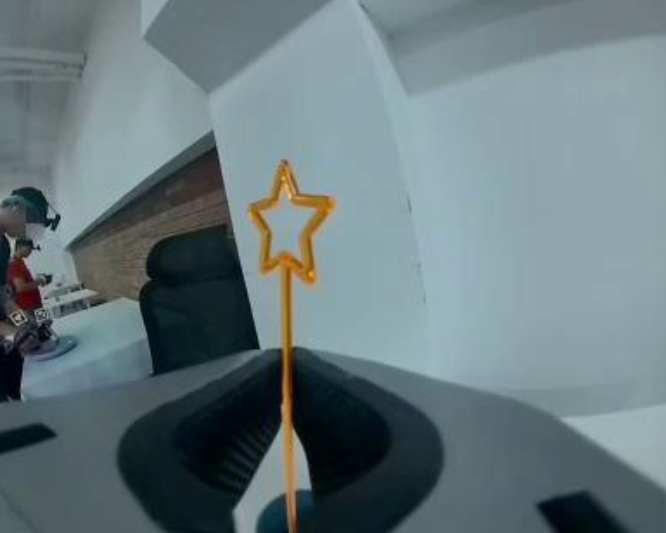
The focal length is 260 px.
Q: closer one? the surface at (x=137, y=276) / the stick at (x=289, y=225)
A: The stick at (x=289, y=225) is nearer.
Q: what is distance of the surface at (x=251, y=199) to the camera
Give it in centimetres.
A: The surface at (x=251, y=199) sits about 52 cm away.
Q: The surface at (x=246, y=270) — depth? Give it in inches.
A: The camera is 23 in from the surface at (x=246, y=270).
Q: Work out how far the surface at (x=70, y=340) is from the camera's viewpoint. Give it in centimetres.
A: Roughly 83 cm.
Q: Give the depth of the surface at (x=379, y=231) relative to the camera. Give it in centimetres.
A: Around 40 cm.
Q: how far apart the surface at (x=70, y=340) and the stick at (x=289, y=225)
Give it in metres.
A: They're about 1.23 m apart.
